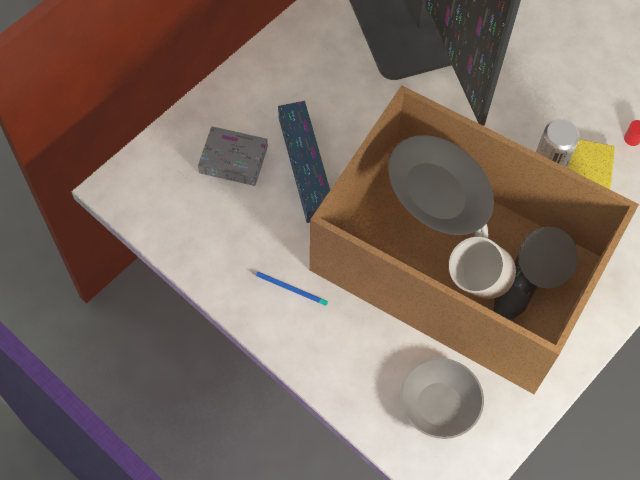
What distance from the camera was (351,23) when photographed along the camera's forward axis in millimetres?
1862

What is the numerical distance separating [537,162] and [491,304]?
0.746 feet

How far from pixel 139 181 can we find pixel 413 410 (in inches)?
22.06

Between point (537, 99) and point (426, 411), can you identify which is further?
point (537, 99)

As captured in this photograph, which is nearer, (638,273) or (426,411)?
(426,411)

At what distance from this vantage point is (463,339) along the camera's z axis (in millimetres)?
1557

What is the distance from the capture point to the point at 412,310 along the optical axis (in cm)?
157.1

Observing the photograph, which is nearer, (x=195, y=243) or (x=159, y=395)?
(x=195, y=243)

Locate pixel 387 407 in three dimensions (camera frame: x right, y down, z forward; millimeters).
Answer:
(97, 240, 1569)

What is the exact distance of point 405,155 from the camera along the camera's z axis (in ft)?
5.123

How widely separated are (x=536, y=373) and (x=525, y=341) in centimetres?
8.6

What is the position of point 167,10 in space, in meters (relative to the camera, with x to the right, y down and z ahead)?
(-0.254, -0.383, 1.822)

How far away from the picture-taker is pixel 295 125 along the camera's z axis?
1728 mm

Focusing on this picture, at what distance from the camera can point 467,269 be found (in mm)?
1616

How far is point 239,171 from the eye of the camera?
1703 mm

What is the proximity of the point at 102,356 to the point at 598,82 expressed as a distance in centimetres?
113.8

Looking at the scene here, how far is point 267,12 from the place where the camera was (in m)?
2.100

